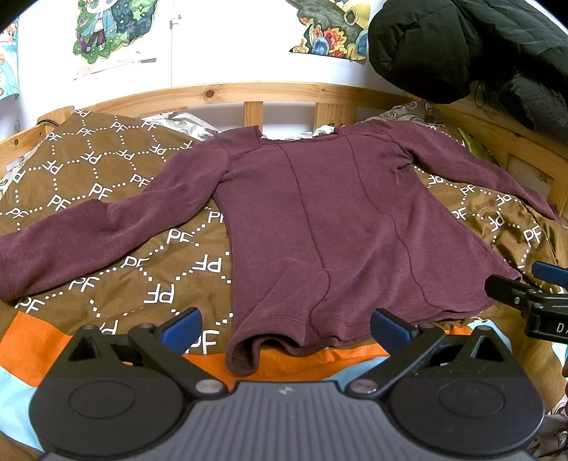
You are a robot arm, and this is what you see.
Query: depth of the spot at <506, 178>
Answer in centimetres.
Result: Around 35.7 cm.
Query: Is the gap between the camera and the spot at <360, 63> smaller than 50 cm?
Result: No.
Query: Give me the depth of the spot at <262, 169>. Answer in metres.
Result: Around 0.420 m.
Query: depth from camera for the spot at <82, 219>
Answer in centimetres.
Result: Around 24.8 cm.
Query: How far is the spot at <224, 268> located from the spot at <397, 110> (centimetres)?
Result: Around 57.0 cm.
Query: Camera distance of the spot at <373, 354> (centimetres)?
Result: Around 20.2 cm.
